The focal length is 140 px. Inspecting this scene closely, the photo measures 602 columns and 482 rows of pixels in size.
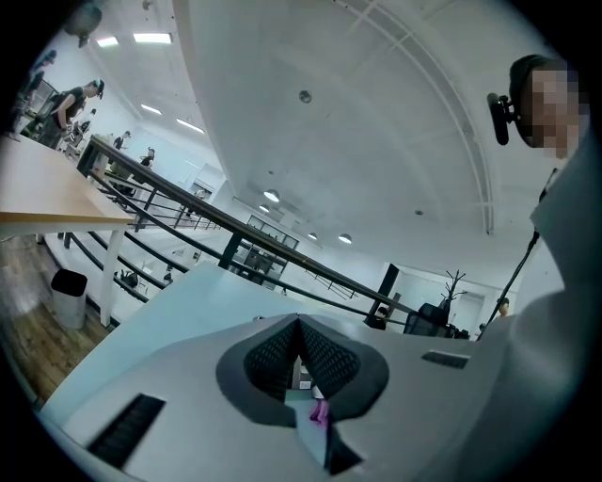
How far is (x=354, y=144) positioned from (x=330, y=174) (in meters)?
1.035

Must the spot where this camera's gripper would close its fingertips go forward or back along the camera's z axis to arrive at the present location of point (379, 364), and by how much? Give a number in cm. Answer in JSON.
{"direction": "back", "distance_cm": 6.7}

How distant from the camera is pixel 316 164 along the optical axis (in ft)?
10.648

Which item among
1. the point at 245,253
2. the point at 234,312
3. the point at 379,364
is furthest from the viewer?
the point at 245,253

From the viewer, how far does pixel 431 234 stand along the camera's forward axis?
302.3cm

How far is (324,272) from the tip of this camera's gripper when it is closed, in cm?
87.5

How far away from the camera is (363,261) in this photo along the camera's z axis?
5582 mm

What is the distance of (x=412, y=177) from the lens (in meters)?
2.256

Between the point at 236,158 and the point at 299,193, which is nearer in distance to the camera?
the point at 236,158

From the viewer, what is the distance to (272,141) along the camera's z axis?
3071 millimetres

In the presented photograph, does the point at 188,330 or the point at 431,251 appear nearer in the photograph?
the point at 188,330

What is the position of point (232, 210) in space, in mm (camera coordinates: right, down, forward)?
(-3069, -1425, 6064)

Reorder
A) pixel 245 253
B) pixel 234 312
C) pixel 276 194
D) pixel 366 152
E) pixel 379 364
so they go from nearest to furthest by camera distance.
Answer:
pixel 379 364
pixel 234 312
pixel 366 152
pixel 276 194
pixel 245 253

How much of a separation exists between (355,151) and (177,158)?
5.337 m

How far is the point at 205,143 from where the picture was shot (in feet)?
11.856

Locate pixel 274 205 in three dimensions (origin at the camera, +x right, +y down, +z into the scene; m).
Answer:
(-1.153, -1.603, 6.176)

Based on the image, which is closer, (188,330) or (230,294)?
(188,330)

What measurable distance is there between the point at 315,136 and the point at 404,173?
1976mm

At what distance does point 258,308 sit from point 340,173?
11.383 ft

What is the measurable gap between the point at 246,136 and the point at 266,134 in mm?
489

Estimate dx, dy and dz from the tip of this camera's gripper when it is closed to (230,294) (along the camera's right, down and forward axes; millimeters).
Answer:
(-271, 147, 383)

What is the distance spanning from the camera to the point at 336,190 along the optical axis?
12.271ft

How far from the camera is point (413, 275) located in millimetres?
4327

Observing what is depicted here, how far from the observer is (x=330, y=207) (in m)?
4.521

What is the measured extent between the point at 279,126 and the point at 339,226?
3.739m

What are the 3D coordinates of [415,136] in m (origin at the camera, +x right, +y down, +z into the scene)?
(1.893, -1.737, 1.624)

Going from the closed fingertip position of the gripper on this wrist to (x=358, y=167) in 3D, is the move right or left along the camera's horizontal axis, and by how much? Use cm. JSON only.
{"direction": "right", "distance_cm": 127.6}
